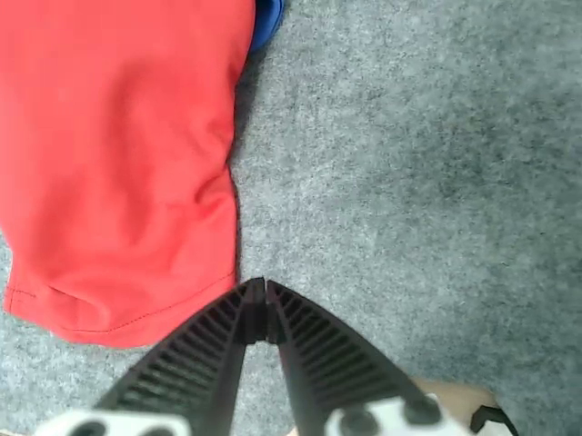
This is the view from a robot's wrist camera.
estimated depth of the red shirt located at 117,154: 20.2 cm
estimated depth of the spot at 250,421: 24.6 cm
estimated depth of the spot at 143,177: 21.3 cm
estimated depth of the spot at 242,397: 24.6 cm
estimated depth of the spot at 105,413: 7.8 cm
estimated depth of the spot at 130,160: 20.6 cm
